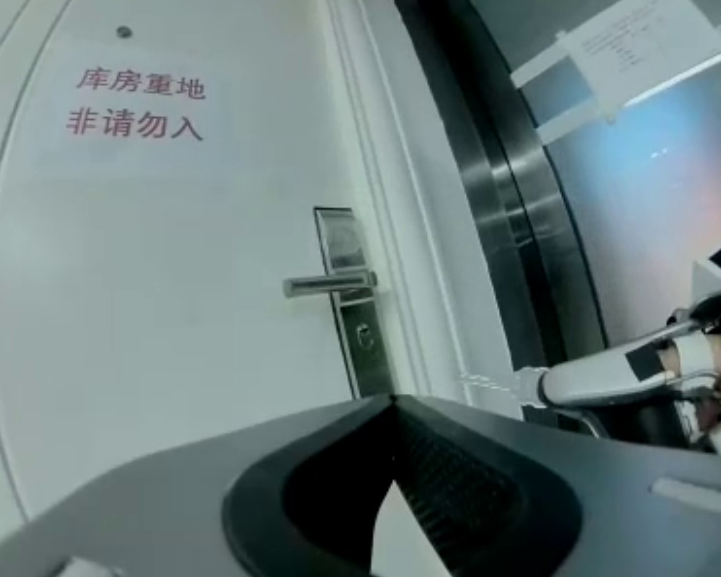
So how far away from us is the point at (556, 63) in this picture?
51.4 cm.
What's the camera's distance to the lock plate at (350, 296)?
43.7 cm.
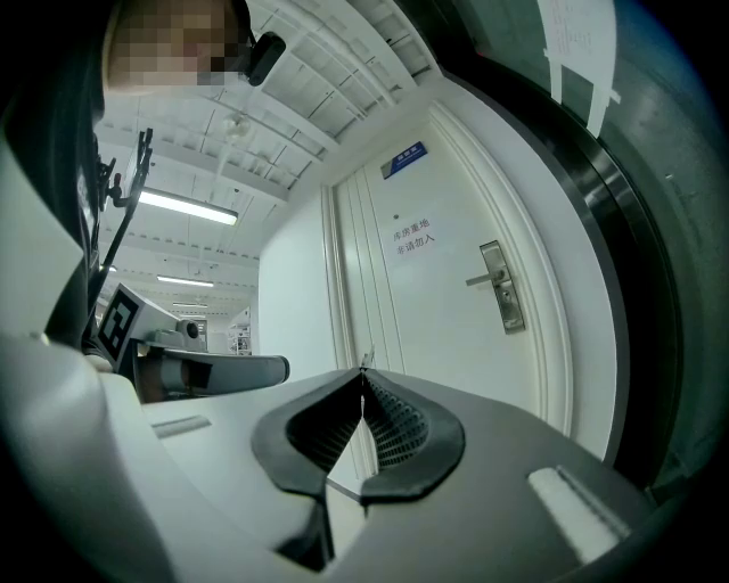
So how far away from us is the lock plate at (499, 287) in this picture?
51.2 cm.
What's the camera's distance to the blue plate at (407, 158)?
84.9 cm.
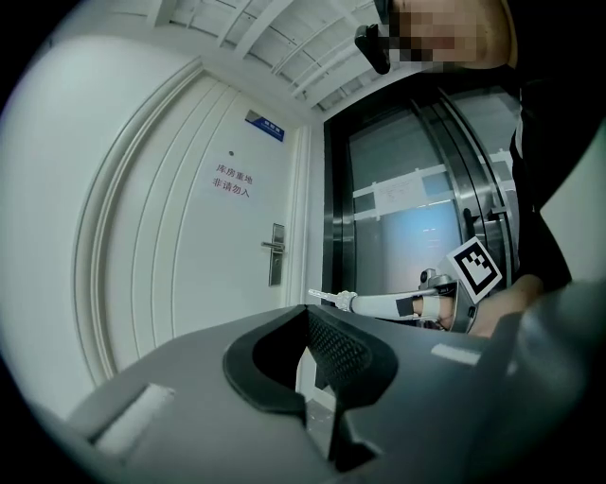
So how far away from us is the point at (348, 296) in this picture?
17.4 cm.
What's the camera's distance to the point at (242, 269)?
61.2 cm.
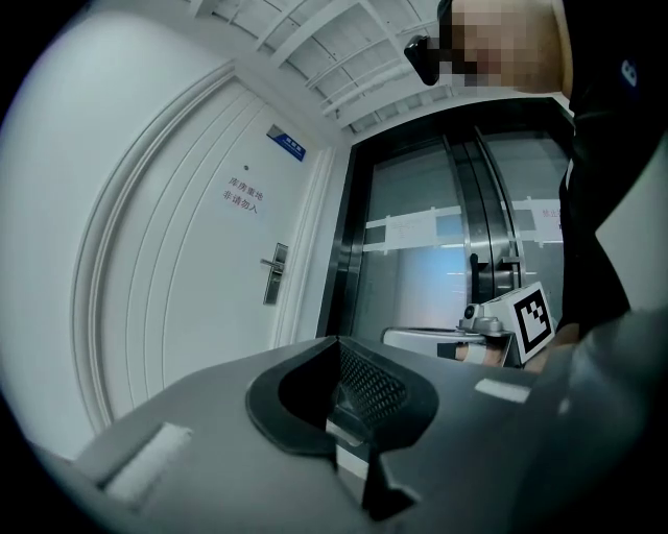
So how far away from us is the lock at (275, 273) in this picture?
80.7 cm.
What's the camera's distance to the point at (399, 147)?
123.6 cm.
